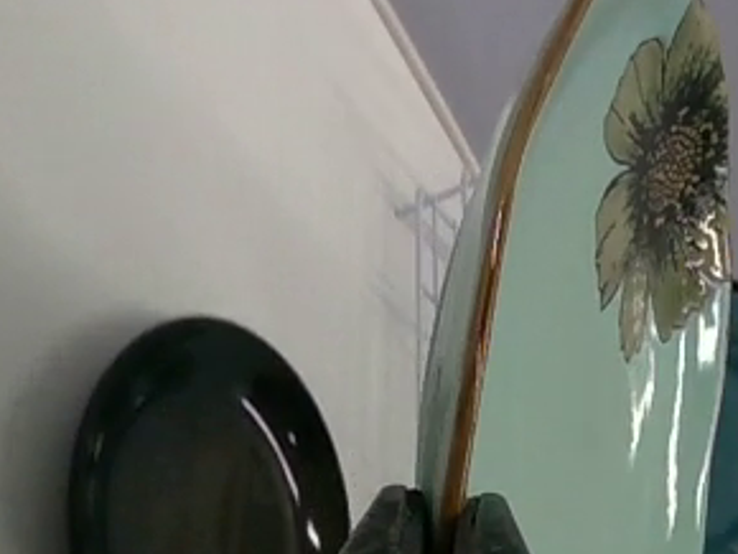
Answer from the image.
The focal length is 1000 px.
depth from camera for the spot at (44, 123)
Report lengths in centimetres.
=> 34.2
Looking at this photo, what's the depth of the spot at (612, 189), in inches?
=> 7.2
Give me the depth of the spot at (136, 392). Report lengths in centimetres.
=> 33.3
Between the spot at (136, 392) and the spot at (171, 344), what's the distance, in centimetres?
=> 2.4
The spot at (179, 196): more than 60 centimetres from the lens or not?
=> no
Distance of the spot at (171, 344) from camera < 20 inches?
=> yes
